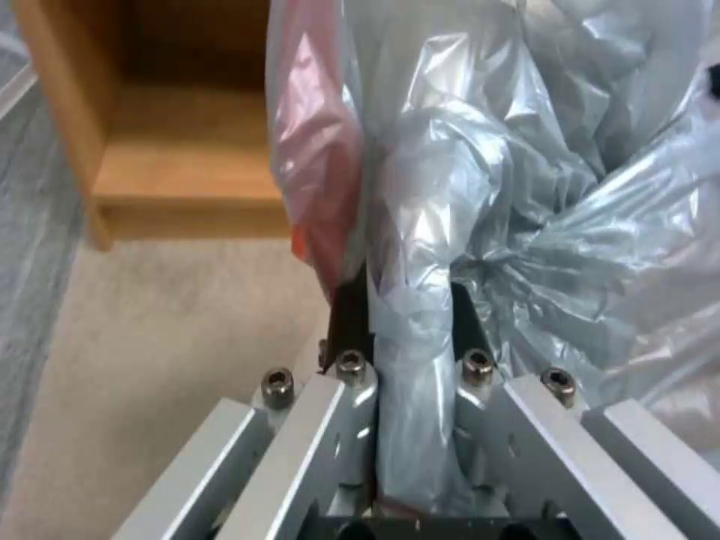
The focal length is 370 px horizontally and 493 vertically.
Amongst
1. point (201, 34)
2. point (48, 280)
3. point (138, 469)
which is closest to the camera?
point (138, 469)

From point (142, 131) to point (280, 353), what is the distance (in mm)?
289

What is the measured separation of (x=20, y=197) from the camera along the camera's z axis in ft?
1.523

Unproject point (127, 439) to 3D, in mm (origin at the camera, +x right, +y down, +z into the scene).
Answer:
(-232, 125, 360)

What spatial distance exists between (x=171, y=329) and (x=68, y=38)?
0.243m

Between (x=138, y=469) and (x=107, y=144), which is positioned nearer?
(x=138, y=469)

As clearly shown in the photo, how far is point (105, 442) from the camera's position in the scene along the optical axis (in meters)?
0.355

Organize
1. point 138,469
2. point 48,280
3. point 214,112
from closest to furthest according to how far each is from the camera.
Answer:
point 138,469, point 48,280, point 214,112

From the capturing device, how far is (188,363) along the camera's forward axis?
409 mm

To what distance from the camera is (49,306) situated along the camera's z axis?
405 millimetres

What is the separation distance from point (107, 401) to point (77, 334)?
0.240ft

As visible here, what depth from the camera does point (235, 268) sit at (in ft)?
1.585

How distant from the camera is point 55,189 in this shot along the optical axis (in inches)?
18.98

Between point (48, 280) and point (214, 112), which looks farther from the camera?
point (214, 112)

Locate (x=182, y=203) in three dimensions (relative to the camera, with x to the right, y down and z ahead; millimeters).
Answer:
(-216, -61, 441)

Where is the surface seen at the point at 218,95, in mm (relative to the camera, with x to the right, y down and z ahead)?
(-219, -202, 559)

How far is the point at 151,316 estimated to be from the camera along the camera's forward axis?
426 millimetres

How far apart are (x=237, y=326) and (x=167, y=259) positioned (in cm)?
11.6

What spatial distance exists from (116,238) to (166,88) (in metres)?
0.192

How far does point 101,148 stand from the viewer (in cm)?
43.5

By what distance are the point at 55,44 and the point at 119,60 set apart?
188 millimetres

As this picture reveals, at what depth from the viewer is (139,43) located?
0.579 metres
